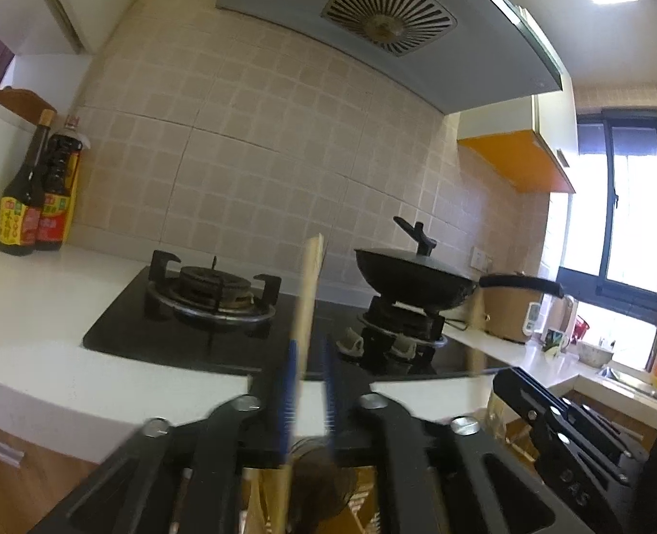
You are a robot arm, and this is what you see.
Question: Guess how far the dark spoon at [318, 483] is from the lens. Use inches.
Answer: 4.1 in.

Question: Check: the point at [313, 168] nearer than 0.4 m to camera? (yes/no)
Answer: No.

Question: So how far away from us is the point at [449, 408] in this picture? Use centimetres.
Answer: 29.9 cm.

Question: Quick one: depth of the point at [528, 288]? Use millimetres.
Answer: 428 mm.

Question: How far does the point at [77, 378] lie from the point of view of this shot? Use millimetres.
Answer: 150 mm.

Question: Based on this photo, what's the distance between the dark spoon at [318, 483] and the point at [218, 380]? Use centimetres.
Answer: 16.4 cm.

